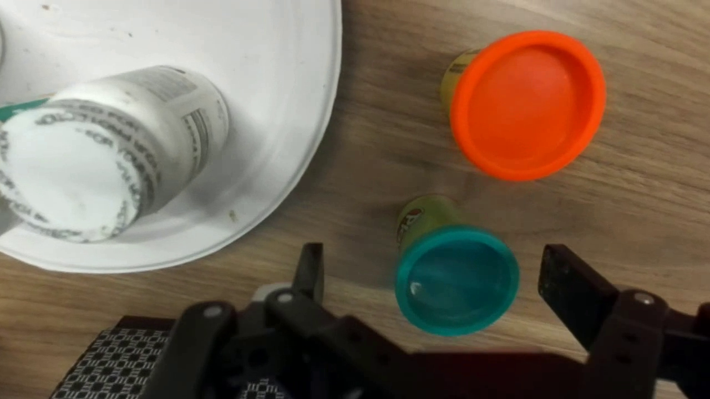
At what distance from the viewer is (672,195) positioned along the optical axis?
0.211 metres

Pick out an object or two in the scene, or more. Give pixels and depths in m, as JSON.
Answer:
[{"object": "worktop", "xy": [376, 138], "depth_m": 0.197}, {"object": "teal-lidded tub", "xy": [457, 283], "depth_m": 0.175}, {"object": "white plate", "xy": [282, 83], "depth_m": 0.175}]

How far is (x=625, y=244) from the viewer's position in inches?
8.74

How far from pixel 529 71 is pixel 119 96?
13.0 centimetres

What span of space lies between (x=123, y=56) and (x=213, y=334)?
0.141 meters

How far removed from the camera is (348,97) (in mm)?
189

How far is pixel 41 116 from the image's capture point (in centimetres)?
10.6

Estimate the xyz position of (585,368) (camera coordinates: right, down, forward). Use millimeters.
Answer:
(45, 33, 80)

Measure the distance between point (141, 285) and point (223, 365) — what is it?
154 millimetres

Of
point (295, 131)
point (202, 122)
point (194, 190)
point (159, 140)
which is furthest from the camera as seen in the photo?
point (194, 190)

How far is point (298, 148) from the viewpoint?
0.179 metres

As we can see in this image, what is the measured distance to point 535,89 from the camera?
0.453 ft

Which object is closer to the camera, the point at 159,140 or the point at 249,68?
the point at 159,140

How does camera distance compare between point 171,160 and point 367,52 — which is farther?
point 367,52

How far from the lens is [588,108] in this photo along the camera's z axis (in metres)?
0.139

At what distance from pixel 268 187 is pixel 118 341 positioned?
0.117m

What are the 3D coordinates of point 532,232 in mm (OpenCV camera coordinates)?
(94, 16, 218)

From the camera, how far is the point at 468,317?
17.8 centimetres
